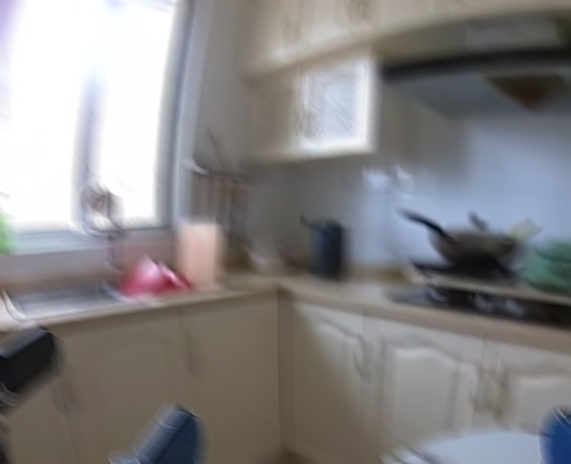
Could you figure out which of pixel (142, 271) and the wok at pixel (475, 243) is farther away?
The farther one is pixel (142, 271).
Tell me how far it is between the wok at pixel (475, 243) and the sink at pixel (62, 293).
About 1.46 meters.
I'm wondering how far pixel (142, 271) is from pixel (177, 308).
Close to 0.35 meters.
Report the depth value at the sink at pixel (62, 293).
The camera is 1.38 meters from the sink at pixel (62, 293).
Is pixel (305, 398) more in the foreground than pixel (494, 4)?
No
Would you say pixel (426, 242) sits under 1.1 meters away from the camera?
No
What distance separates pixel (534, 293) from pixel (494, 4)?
About 0.93 meters, straight-line.
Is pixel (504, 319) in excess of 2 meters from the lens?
No
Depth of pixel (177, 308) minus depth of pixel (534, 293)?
by 0.24 meters
